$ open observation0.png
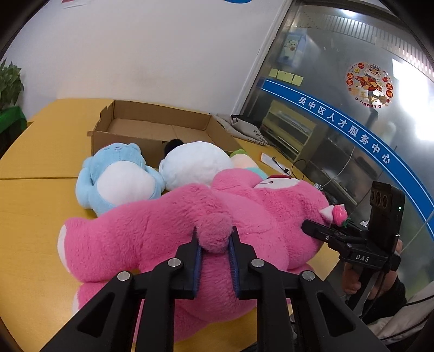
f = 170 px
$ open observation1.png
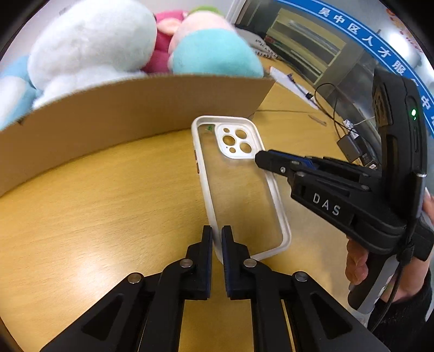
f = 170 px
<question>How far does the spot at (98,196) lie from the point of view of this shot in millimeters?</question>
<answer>~127 millimetres</answer>
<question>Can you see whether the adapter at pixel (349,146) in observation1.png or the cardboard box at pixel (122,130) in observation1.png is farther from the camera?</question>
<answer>the adapter</answer>
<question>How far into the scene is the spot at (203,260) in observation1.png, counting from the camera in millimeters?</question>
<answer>~82 millimetres</answer>
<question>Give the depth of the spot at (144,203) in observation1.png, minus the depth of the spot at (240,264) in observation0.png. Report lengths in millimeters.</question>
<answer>60 millimetres</answer>
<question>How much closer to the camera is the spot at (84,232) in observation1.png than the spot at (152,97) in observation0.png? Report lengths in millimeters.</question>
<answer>847 millimetres</answer>
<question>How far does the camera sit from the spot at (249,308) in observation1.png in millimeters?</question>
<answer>~122 millimetres</answer>
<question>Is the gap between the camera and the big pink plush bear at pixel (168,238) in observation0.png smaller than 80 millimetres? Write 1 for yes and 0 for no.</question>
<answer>0</answer>
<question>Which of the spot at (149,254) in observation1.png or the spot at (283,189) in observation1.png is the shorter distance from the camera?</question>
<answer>the spot at (149,254) in observation1.png</answer>
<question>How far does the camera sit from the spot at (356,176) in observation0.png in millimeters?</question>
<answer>~642 millimetres</answer>
